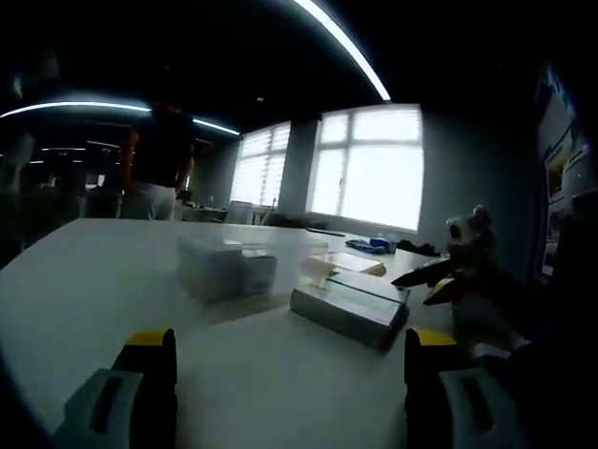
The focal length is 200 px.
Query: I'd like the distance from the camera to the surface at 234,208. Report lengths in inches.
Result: Depth: 125.6 inches.
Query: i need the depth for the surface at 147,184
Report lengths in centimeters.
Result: Somewhere near 101.7 centimeters.
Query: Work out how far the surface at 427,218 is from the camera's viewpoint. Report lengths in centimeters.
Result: I'd estimate 185.1 centimeters.
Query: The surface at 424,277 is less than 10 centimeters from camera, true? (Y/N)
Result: N
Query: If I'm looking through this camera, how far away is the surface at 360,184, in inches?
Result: About 95.2 inches from the camera.
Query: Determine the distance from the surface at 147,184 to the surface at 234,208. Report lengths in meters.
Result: Around 2.175 meters, point to point.
